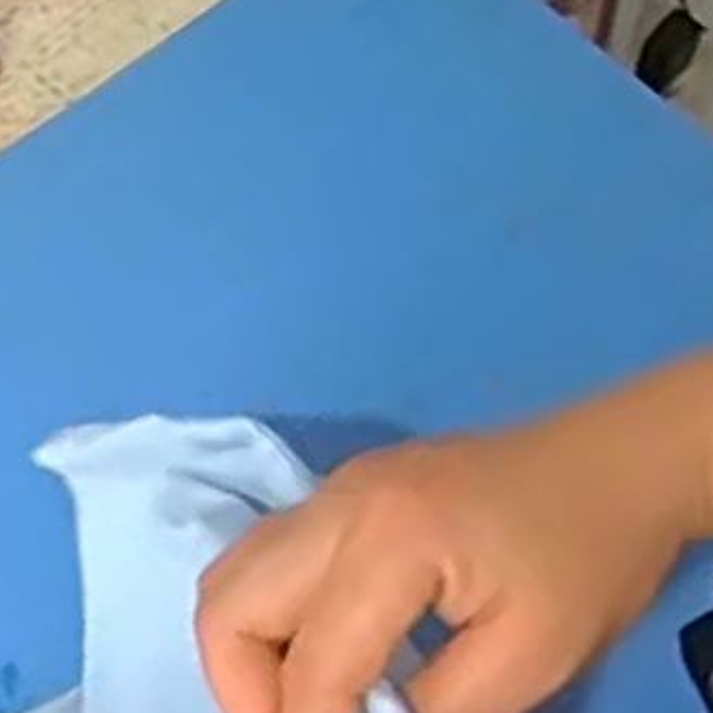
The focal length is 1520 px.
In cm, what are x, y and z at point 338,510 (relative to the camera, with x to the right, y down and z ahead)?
(-0.4, 3.4, 34.3)

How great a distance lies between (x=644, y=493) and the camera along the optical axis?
13.46 inches

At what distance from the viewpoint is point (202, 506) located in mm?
467

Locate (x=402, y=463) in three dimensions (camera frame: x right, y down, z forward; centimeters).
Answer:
(1.0, 2.4, 34.5)

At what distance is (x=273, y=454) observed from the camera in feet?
1.445

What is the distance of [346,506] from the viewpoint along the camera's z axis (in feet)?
1.122

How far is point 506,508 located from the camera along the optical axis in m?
0.332

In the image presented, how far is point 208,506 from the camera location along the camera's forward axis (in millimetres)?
469

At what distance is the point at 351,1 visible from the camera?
0.730 metres

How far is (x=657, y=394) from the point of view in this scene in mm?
346

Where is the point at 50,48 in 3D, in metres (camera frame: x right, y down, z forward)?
(-0.152, -0.153, 0.741)

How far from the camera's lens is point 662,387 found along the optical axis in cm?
34.7
